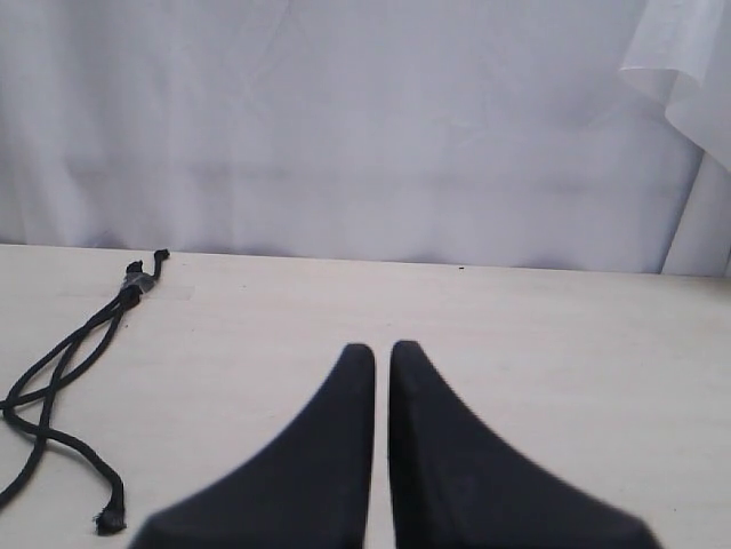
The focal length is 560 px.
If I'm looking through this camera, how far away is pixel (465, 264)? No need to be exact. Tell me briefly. Around 76cm.
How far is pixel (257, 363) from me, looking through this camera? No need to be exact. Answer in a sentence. It's roughly 52cm from the lens.
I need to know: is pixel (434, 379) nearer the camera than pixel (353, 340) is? Yes
